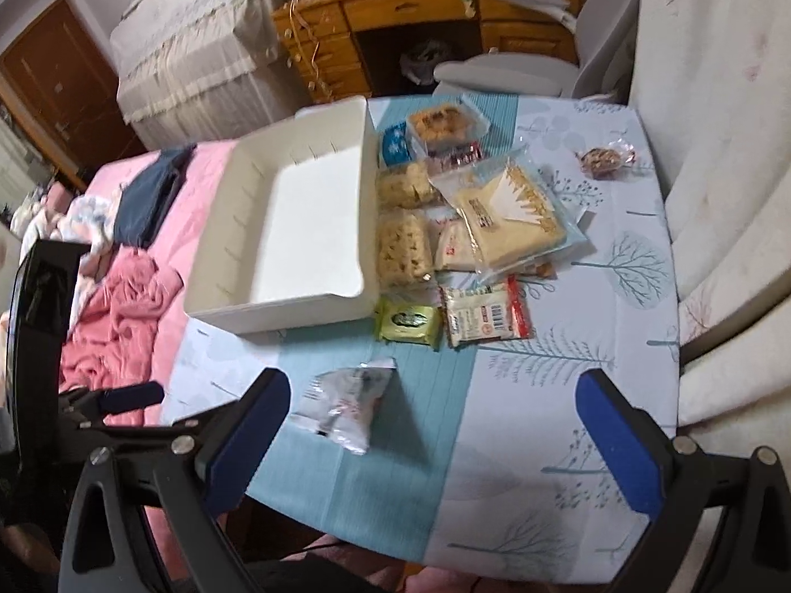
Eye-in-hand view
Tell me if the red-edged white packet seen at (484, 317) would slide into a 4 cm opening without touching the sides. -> No
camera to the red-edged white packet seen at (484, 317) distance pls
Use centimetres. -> 34.6 cm
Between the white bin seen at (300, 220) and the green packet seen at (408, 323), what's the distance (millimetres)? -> 242 mm
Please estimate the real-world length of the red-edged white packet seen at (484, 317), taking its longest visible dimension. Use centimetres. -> 8.2 cm
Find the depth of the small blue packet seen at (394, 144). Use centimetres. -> 45.8 cm
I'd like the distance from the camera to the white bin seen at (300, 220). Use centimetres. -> 47.5 cm
